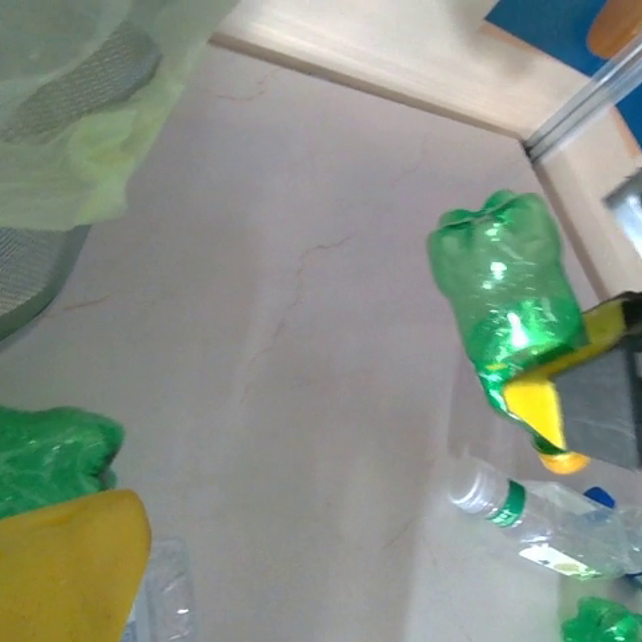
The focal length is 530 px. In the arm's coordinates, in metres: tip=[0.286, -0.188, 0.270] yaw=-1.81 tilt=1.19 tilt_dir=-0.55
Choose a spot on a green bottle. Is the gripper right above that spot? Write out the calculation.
Green bottle: at (496, 268)
Spot straight below the gripper: (104, 638)
Offset right in the image ≈ 0.083 m
Offset up in the image ≈ 0.133 m
Image right, in the arm's axes = (cos(yaw), sin(yaw)) = (cos(-1.81), sin(-1.81)) = (-0.237, -0.972)
Image up, in the arm's axes = (-sin(yaw), cos(yaw)) = (0.972, -0.237)
Move = offset right × image right + offset up × image up = 0.083 × (-0.237, -0.972) + 0.133 × (0.972, -0.237) = (0.110, -0.112) m
New position = tip + move = (0.286, -0.188) + (0.110, -0.112) = (0.396, -0.300) m
Length of the move = √(0.110² + (-0.112)²) = 0.157 m
Lined up (within 0.02 m)? 0.157 ≥ 0.02, so no
